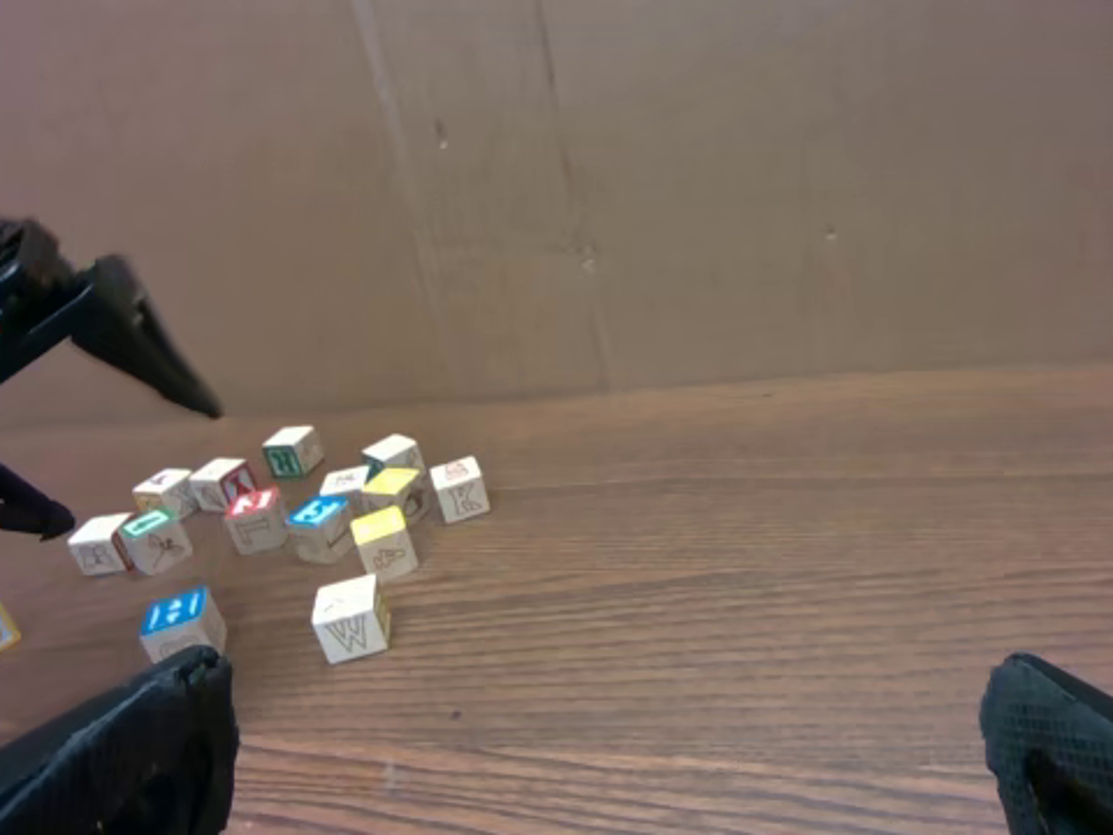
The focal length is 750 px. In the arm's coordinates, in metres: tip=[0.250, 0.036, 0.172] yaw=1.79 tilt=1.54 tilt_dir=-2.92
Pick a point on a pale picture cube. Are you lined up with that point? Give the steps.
Pale picture cube: pixel (182, 618)
Spot straight below the gripper: below the picture
Gap right in the picture ≈ -0.264 m
Gap up in the picture ≈ 0.235 m
Picture right, in the arm's axes = (cos(yaw), sin(yaw)) = (cos(1.79), sin(1.79)) = (-0.217, 0.976)
Picture up, in the arm's axes = (-sin(yaw), cos(yaw)) = (-0.976, -0.217)
Move = gap right * picture right + gap up * picture up = -0.264 * (-0.217, 0.976) + 0.235 * (-0.976, -0.217) = (-0.172, -0.309) m
Goal = tip + move = (0.250, 0.036) + (-0.172, -0.309) = (0.078, -0.273) m
Distance to move = sqrt((-0.172)^2 + (-0.309)^2) = 0.354 m
Lined up (within 0.02 m)? 0.354 >= 0.02, so no
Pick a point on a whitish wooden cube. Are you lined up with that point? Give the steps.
Whitish wooden cube: pixel (351, 615)
Spot straight below the gripper: below the picture
Gap right in the picture ≈ -0.167 m
Gap up in the picture ≈ 0.225 m
Picture right, in the arm's axes = (cos(yaw), sin(yaw)) = (cos(1.79), sin(1.79)) = (-0.217, 0.976)
Picture up, in the arm's axes = (-sin(yaw), cos(yaw)) = (-0.976, -0.217)
Move = gap right * picture right + gap up * picture up = -0.167 * (-0.217, 0.976) + 0.225 * (-0.976, -0.217) = (-0.183, -0.212) m
Goal = tip + move = (0.250, 0.036) + (-0.183, -0.212) = (0.067, -0.176) m
Distance to move = sqrt((-0.183)^2 + (-0.212)^2) = 0.280 m
Lined up (within 0.02 m)? 0.280 >= 0.02, so no
